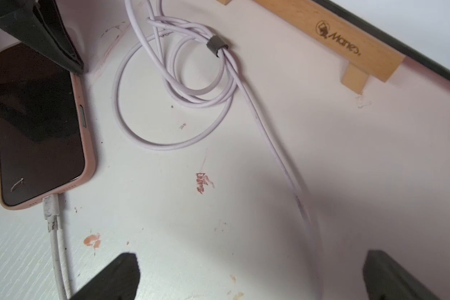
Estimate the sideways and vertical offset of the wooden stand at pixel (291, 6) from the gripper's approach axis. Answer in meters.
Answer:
right by 0.031m, up by 0.084m
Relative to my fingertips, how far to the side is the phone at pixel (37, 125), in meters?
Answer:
left by 0.186m
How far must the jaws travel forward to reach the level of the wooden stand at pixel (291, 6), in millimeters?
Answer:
around 140mm
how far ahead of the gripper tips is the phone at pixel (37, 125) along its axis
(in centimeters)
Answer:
around 12.7cm
